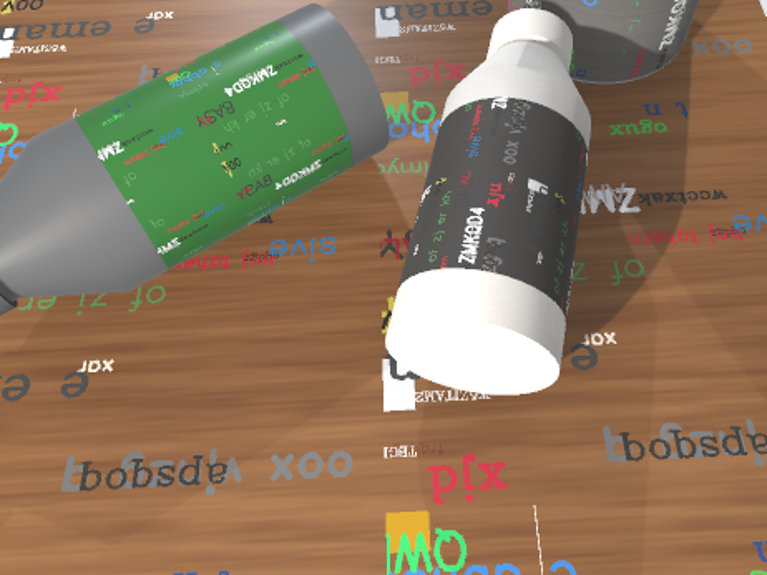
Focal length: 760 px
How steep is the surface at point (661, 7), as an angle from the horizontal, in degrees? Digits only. 90
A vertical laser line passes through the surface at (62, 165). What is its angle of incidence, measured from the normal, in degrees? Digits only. 8
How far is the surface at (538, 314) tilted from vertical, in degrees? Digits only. 48
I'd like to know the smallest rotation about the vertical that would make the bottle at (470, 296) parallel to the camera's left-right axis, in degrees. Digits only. 77
